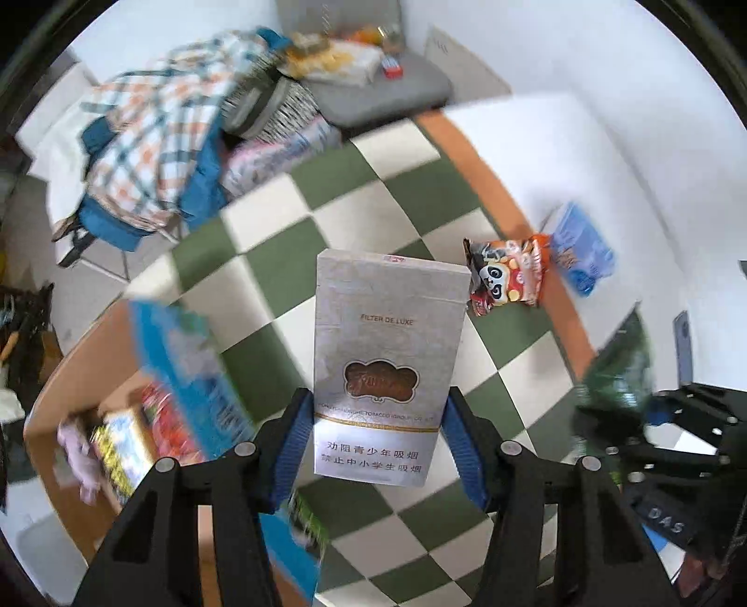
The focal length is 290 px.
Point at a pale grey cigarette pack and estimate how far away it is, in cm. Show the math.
Pixel: (387, 355)
Endpoints: (313, 363), (452, 376)
Apparent span = sqrt((452 - 313)**2 + (376 - 363)**2) = 140 px
Actual span ~ 5.3 cm
Distance from the camera = focal length * actual span / apparent span = 290 * 5.3 / 140 = 11.0 cm
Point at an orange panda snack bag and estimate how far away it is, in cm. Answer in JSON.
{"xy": [506, 275], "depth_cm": 21.1}
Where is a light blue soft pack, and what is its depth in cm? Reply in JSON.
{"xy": [581, 252], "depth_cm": 22.8}
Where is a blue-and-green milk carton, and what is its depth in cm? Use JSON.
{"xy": [186, 355], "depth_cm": 17.4}
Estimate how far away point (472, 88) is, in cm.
57.5
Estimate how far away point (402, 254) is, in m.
0.251
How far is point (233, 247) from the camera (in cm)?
24.4
